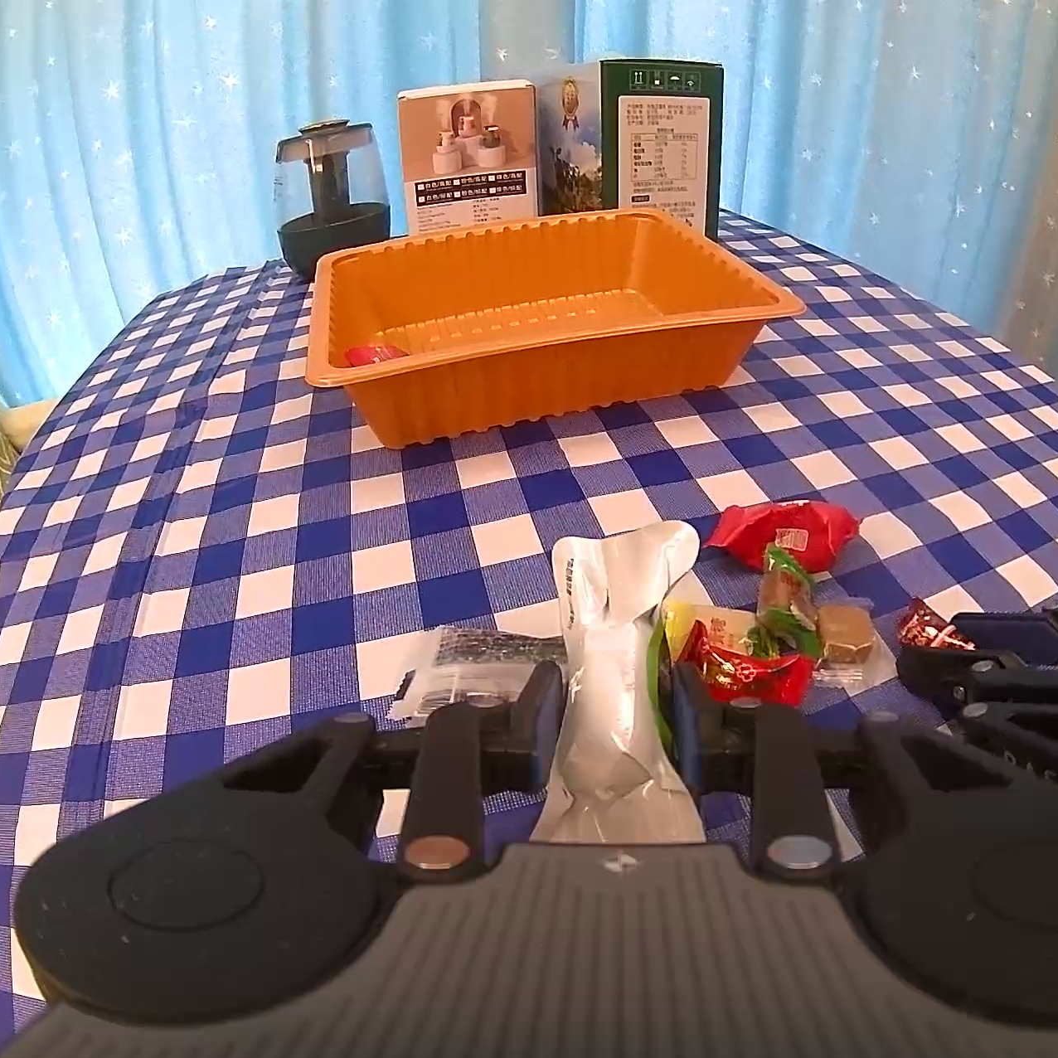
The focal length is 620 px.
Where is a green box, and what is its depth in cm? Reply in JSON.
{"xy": [628, 133], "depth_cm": 47.5}
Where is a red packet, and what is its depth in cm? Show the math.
Position in the image: (729, 675)
Opposite edges: (682, 652), (805, 692)
Apparent size = √((805 - 682)² + (692 - 652)²) = 129 px
True size ≈ 4.3 cm
Depth = focal length · true size / apparent size = 620 · 4.3 / 129 = 20.7 cm
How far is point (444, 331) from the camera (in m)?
0.427
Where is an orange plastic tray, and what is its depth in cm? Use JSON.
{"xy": [480, 297], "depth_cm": 44.4}
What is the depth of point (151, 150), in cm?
63.3
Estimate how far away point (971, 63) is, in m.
0.661
